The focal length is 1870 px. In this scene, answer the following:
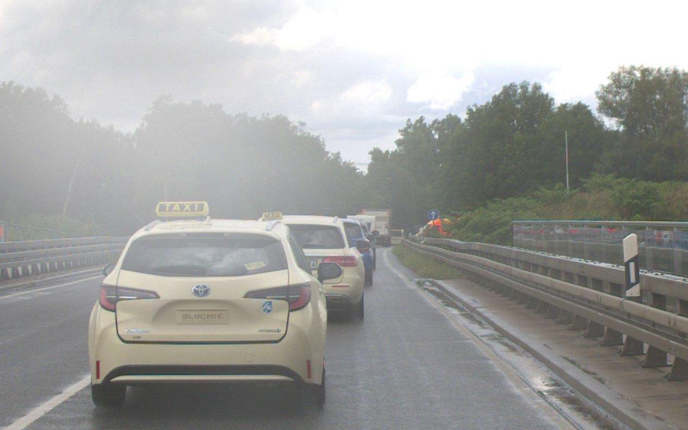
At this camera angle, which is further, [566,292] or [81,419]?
[566,292]

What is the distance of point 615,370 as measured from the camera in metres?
16.9

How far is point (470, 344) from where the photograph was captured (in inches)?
836

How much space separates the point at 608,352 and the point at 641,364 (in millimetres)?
1632

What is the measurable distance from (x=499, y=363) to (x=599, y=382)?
2642mm

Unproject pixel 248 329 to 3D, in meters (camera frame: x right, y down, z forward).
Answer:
(-0.66, 0.79, 13.00)

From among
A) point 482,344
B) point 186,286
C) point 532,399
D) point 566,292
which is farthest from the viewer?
point 566,292

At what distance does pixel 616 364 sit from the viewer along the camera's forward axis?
57.8 feet

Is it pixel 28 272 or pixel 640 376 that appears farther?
pixel 28 272

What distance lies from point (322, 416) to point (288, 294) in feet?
3.54

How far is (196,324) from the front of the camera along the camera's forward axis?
1300 cm

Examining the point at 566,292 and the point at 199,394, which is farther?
the point at 566,292

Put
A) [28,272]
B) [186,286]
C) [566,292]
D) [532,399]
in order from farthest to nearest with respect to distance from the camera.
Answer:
[28,272] > [566,292] > [532,399] > [186,286]

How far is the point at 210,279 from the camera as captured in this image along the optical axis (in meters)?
13.0

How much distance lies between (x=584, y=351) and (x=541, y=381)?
9.27 feet

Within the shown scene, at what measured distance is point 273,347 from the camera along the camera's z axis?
1306 centimetres

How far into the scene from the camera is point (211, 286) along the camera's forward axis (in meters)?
13.1

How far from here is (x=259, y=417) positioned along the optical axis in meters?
13.6

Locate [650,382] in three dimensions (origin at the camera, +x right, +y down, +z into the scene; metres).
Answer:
(2.57, 1.40, 15.70)

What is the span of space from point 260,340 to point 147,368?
0.81m

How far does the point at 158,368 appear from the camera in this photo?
1302 centimetres

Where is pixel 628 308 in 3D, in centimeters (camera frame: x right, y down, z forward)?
(261, 85, 1717)

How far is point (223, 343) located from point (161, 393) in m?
0.58
